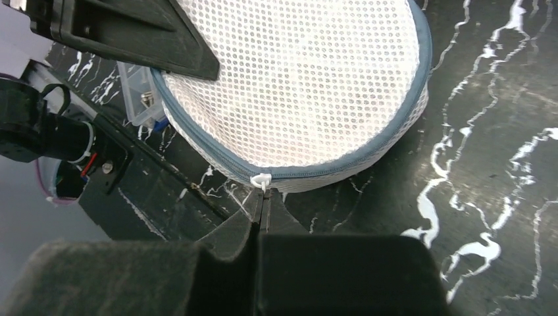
deeper of the spot at <51, 42> and the spot at <165, 23>: the spot at <51, 42>
est. distance the spot at <51, 42> to the spot at <363, 155>: 71 centimetres
the spot at <229, 207> vs the spot at <363, 155> closest: the spot at <363, 155>
3D distance between the spot at <460, 101> and the spot at <165, 23>: 23 centimetres
